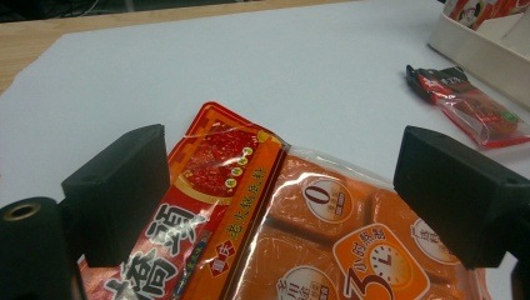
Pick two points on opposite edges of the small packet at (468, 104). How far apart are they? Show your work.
Actual size ≈ 14.2 cm
Edge pixels: (425, 69), (514, 143)
Size in the image = √((514 − 425)² + (143 − 69)²) = 116 px
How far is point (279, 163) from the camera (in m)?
0.213
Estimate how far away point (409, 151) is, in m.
0.089
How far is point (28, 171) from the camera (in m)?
0.194
